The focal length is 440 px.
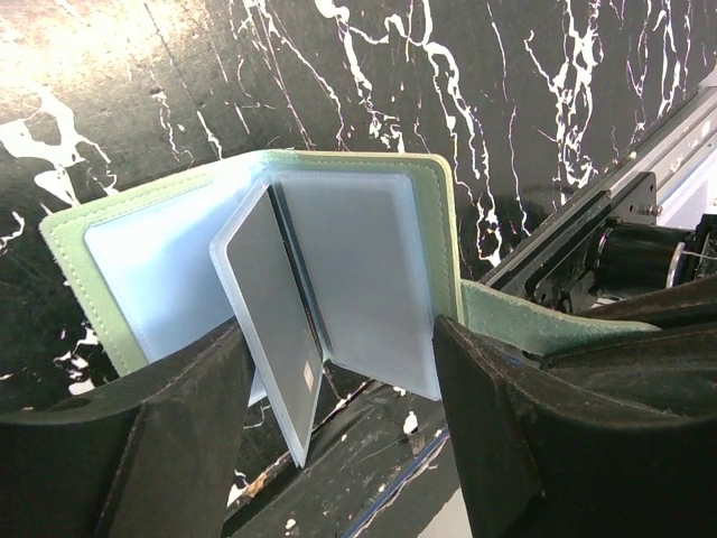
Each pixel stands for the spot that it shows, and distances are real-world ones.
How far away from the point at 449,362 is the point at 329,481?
155 mm

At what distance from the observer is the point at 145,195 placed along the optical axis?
15.3cm

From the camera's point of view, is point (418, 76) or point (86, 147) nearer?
point (86, 147)

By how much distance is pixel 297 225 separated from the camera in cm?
16.7

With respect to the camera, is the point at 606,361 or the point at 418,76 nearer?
the point at 606,361

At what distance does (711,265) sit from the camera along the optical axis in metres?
0.285

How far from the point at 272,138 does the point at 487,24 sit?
149 mm

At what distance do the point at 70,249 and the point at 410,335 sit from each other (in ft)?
0.387

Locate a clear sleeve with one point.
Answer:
(289,420)

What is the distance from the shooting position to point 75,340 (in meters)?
0.153

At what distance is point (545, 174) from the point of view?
0.304 metres

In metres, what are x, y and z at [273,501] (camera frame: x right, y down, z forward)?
(-0.039, 0.118, 0.225)

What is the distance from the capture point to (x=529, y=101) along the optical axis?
0.277 m

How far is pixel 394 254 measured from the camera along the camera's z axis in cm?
14.3

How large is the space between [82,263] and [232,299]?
58mm

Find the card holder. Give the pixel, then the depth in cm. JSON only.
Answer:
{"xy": [157, 258], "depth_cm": 15.4}

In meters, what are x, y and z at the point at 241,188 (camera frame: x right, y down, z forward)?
(-0.041, -0.032, 0.167)

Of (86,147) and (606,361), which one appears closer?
(606,361)

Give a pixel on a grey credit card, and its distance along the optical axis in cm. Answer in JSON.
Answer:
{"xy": [269, 291], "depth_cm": 14.9}

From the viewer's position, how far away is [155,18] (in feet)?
0.485
